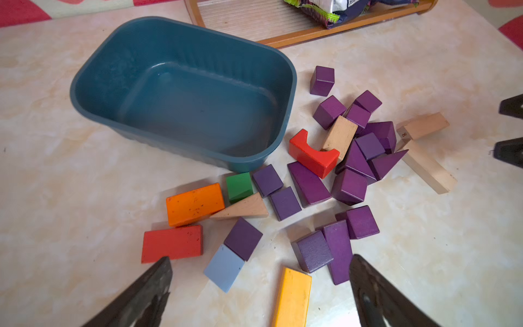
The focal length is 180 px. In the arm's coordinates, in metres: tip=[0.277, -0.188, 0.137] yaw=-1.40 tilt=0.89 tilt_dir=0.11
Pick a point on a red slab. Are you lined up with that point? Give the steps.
Red slab: pixel (177, 243)
Spot straight below the gripper: (252, 255)
Gap right in the picture ≈ -0.079 m
Gap up in the picture ≈ 0.012 m
Picture right, in the arm's axes = (cos(yaw), sin(yaw)) = (cos(-1.40), sin(-1.40)) = (0.170, -0.985)
Picture up, in the arm's axes = (-sin(yaw), cos(yaw)) = (0.985, 0.170)
Move = gap right * picture right + gap up * picture up = -0.079 * (0.170, -0.985) + 0.012 * (0.985, 0.170) = (-0.002, 0.080) m
Goal = tip + move = (0.277, -0.188) + (-0.002, 0.080) = (0.275, -0.108) m
Distance to move = sqrt((-0.002)^2 + 0.080^2) = 0.080 m
Lined up (within 0.02 m)? 0.080 >= 0.02, so no
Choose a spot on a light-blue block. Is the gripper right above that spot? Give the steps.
Light-blue block: pixel (224, 267)
Spot straight below the gripper: (252, 255)
Gap right in the picture ≈ -0.027 m
Gap up in the picture ≈ -0.009 m
Picture right, in the arm's axes = (cos(yaw), sin(yaw)) = (cos(-1.40), sin(-1.40)) = (0.170, -0.985)
Picture up, in the arm's axes = (-sin(yaw), cos(yaw)) = (0.985, 0.170)
Move = gap right * picture right + gap up * picture up = -0.027 * (0.170, -0.985) + (-0.009) * (0.985, 0.170) = (-0.013, 0.025) m
Goal = tip + move = (0.277, -0.188) + (-0.013, 0.025) = (0.264, -0.163) m
Distance to move = sqrt((-0.013)^2 + 0.025^2) = 0.028 m
Lined up (within 0.02 m)? 0.028 >= 0.02, so no
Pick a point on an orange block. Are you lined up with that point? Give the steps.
Orange block: pixel (189, 206)
Spot straight below the gripper: (252, 255)
Gap right in the picture ≈ -0.067 m
Gap up in the picture ≈ 0.046 m
Picture right, in the arm's axes = (cos(yaw), sin(yaw)) = (cos(-1.40), sin(-1.40)) = (0.170, -0.985)
Picture up, in the arm's axes = (-sin(yaw), cos(yaw)) = (0.985, 0.170)
Move = gap right * picture right + gap up * picture up = -0.067 * (0.170, -0.985) + 0.046 * (0.985, 0.170) = (0.034, 0.074) m
Goal = tip + move = (0.277, -0.188) + (0.034, 0.074) = (0.311, -0.114) m
Distance to move = sqrt(0.034^2 + 0.074^2) = 0.081 m
Lined up (within 0.02 m)? 0.081 >= 0.02, so no
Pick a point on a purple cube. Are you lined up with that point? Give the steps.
Purple cube: pixel (322, 81)
Spot straight below the gripper: (252, 255)
Gap right in the picture ≈ 0.105 m
Gap up in the picture ≈ 0.222 m
Picture right, in the arm's axes = (cos(yaw), sin(yaw)) = (cos(-1.40), sin(-1.40)) = (0.170, -0.985)
Picture up, in the arm's axes = (-sin(yaw), cos(yaw)) = (0.985, 0.170)
Move = gap right * picture right + gap up * picture up = 0.105 * (0.170, -0.985) + 0.222 * (0.985, 0.170) = (0.237, -0.066) m
Goal = tip + move = (0.277, -0.188) + (0.237, -0.066) = (0.514, -0.254) m
Distance to move = sqrt(0.237^2 + (-0.066)^2) = 0.246 m
Lined up (within 0.02 m)? 0.246 >= 0.02, so no
